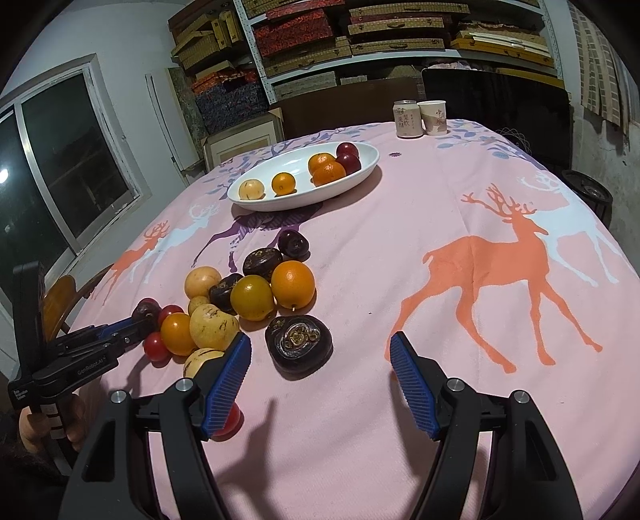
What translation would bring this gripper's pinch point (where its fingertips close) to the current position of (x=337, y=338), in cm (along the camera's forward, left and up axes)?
(4.3, -1.0, -1.0)

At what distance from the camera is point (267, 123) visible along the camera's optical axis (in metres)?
1.297

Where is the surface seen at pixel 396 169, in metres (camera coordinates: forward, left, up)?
(0.363, -0.121, 0.168)

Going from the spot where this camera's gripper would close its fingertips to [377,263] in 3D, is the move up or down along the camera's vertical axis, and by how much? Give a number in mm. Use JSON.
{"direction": "up", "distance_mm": 45}

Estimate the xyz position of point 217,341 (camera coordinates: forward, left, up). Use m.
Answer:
(0.171, 0.080, -0.052)

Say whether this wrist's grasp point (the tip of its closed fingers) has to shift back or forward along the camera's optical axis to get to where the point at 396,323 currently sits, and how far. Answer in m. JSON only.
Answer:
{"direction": "forward", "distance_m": 0.035}

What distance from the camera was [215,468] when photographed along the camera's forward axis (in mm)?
109

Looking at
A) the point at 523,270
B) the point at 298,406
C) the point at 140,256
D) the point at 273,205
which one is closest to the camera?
the point at 298,406

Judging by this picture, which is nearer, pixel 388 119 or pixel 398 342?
pixel 398 342

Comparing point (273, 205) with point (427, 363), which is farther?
point (273, 205)

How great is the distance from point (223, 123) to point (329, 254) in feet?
5.822

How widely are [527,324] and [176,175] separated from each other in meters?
1.827

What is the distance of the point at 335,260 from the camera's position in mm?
235

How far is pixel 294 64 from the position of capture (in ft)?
3.446

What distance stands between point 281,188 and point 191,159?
5.216 ft

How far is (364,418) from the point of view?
122mm

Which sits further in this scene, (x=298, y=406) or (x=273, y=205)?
(x=273, y=205)

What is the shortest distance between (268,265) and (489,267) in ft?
0.666

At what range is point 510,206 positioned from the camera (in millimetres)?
226

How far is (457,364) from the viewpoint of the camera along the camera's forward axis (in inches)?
5.12

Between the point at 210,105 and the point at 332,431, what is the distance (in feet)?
6.561

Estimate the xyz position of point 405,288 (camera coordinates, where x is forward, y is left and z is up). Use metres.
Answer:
(0.185, -0.065, -0.012)

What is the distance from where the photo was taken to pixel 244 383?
160mm

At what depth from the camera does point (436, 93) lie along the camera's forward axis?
1007 mm

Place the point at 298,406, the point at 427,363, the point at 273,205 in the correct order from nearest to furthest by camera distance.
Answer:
the point at 427,363 < the point at 298,406 < the point at 273,205

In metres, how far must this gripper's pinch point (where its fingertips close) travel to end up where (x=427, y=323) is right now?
0.077

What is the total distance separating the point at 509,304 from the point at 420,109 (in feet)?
1.677
